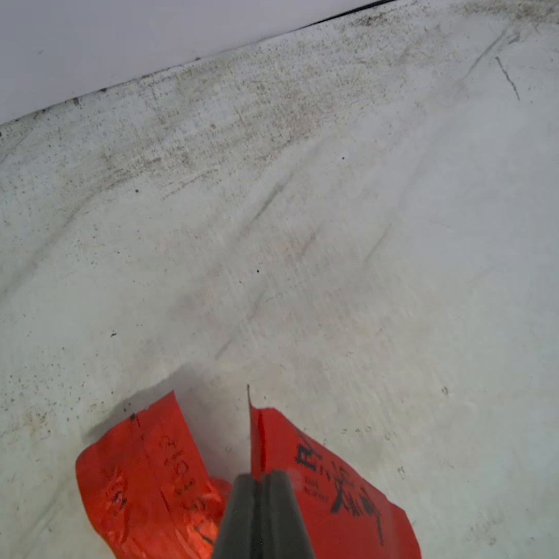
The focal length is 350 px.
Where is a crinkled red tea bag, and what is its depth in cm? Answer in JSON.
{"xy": [143, 500], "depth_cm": 15.1}
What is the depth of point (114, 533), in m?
0.15
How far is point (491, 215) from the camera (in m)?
0.23
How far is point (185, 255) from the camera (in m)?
0.21
